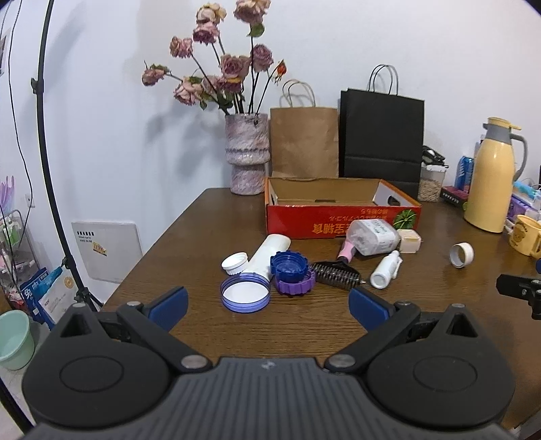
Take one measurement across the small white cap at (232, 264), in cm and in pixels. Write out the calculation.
Real size ≈ 4.1 cm
Opposite edges: (223, 269), (247, 257)
Size in the image = sqrt((247 - 223)^2 + (269 - 257)^2) = 27 px
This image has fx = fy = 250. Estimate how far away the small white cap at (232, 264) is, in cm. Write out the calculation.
Depth = focal length * real size / size in the image = 250 * 4.1 / 27 = 38.0 cm
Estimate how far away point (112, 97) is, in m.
0.745
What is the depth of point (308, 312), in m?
0.309
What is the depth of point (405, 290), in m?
0.334
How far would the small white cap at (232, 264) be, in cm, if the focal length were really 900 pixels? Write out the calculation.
Depth = focal length * real size / size in the image = 900 * 4.1 / 27 = 136.7 cm
